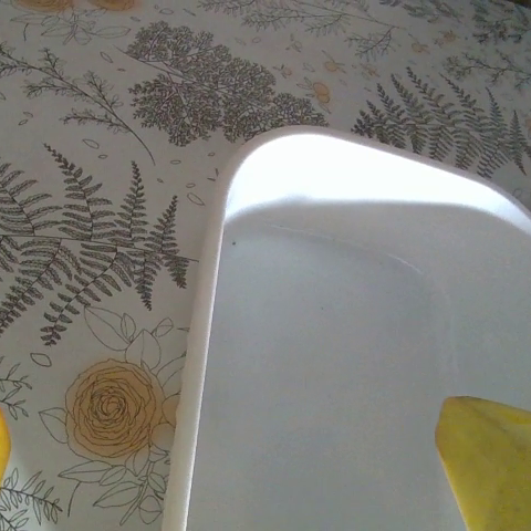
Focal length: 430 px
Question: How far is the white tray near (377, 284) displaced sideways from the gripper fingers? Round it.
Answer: Right by 9 centimeters

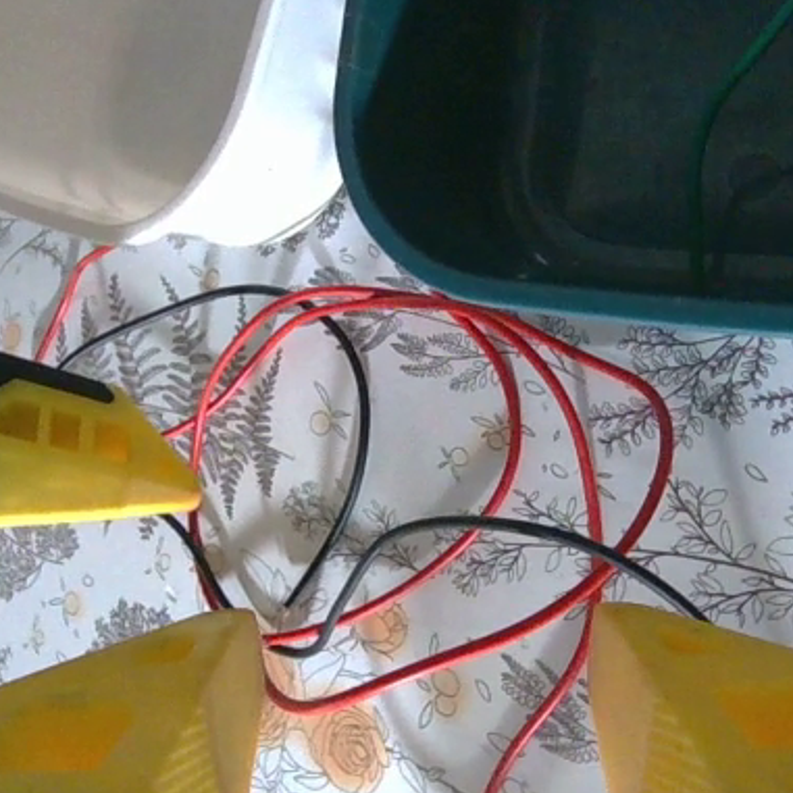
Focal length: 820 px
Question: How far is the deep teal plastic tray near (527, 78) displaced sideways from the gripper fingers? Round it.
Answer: Right by 3 centimeters

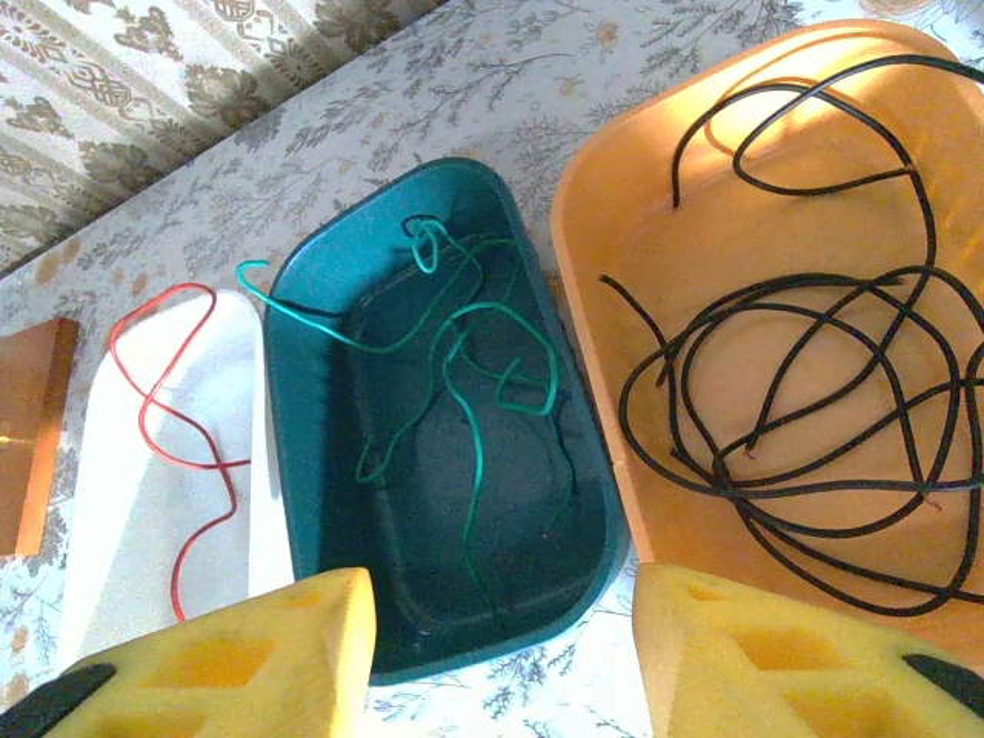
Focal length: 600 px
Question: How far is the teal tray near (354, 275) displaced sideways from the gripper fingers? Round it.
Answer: Left by 9 centimeters

